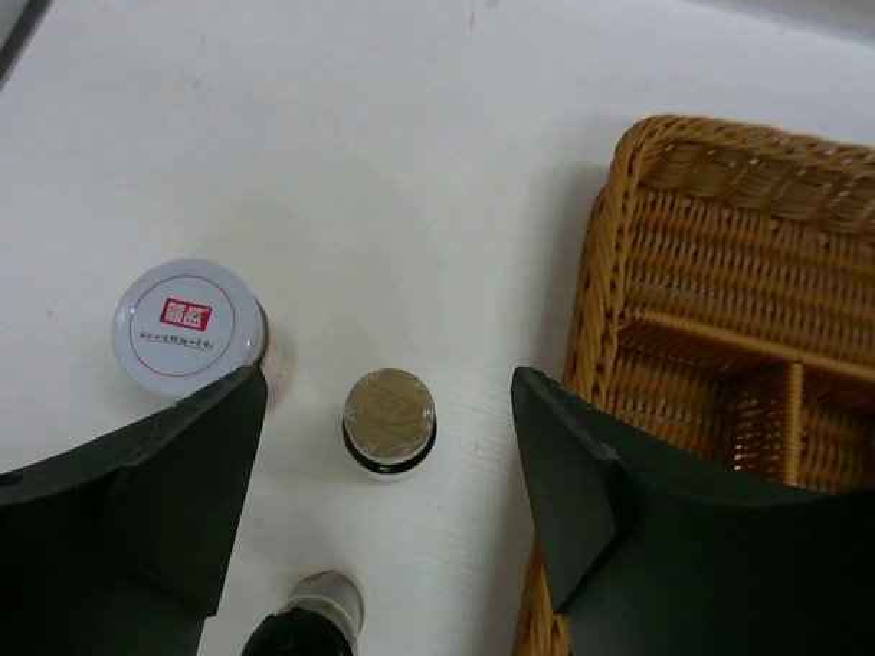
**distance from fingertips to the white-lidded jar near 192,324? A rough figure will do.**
5 inches.

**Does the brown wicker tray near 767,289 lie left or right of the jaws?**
Right.

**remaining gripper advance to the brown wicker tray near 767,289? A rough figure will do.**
6 inches.

